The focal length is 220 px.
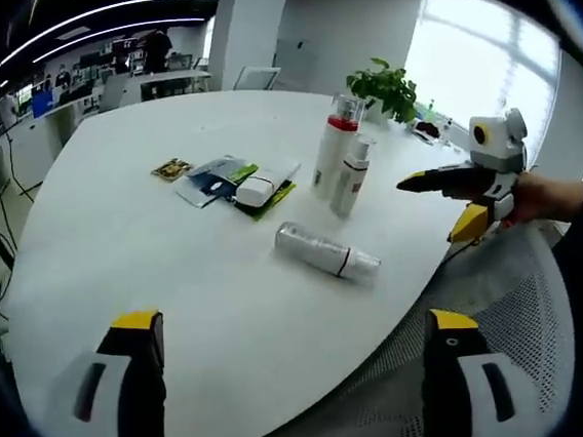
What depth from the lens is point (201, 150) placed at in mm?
421

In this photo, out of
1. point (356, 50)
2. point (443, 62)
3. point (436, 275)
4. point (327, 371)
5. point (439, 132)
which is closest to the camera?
point (327, 371)

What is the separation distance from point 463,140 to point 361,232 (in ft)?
7.45

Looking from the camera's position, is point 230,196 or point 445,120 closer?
point 230,196

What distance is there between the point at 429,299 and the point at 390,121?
4.020ft

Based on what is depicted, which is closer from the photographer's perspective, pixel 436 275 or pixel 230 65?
pixel 436 275

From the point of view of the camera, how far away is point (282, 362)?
0.16 metres

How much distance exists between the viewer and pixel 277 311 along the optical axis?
19.9 centimetres

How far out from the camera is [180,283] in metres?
0.20

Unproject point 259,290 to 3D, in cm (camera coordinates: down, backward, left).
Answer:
(7.4, -21.3, 3.3)

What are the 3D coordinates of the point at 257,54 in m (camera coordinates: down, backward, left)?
(-2.262, -2.353, 0.486)

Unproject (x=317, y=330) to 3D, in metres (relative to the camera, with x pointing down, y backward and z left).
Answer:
(0.108, -0.189, -0.025)

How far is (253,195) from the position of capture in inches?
11.00

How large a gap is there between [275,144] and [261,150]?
56 millimetres

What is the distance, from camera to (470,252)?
25.0 centimetres

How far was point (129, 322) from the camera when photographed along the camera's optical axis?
73mm

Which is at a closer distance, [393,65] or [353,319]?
[353,319]

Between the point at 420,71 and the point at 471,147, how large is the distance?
2.48 meters

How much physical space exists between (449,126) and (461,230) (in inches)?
69.59

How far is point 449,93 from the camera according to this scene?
1576 millimetres

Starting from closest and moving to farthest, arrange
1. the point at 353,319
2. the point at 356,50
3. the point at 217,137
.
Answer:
the point at 353,319, the point at 217,137, the point at 356,50

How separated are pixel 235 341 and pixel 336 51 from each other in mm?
3314

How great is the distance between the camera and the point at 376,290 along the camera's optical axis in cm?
23.4
